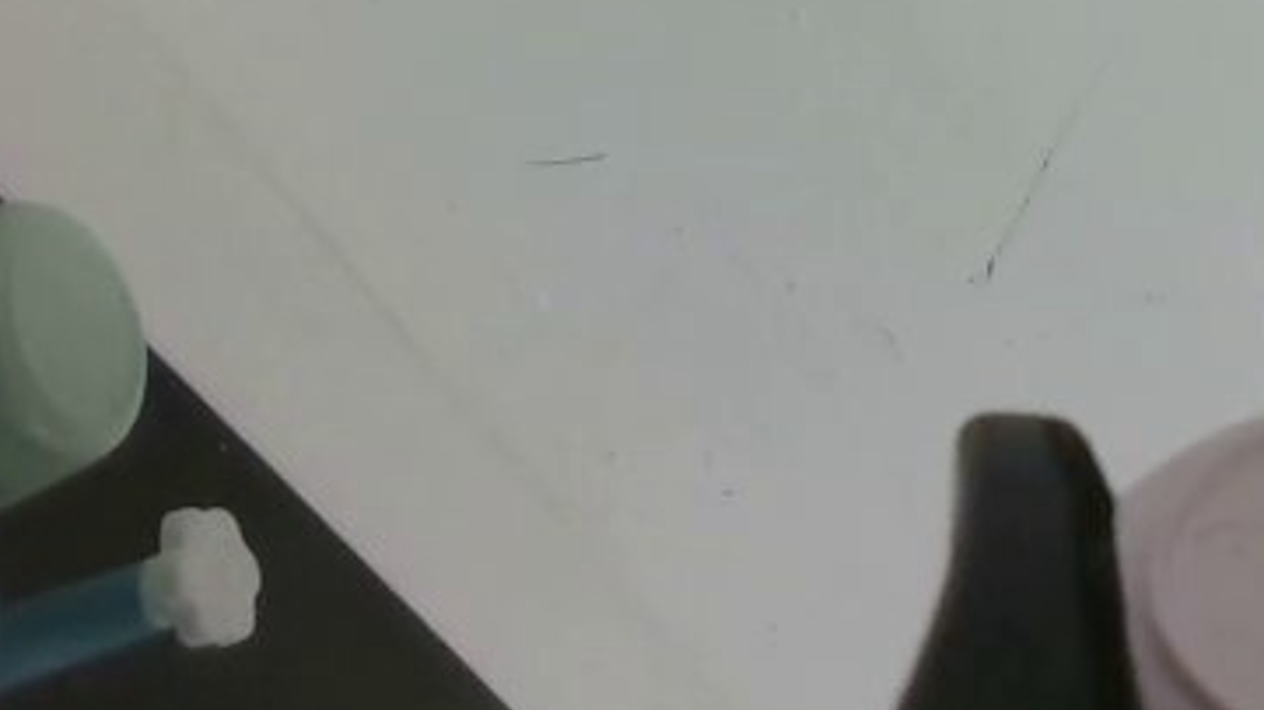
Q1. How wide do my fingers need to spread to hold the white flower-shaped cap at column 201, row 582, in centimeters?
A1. About 2.1 cm

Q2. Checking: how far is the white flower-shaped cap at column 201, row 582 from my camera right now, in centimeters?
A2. About 37.0 cm

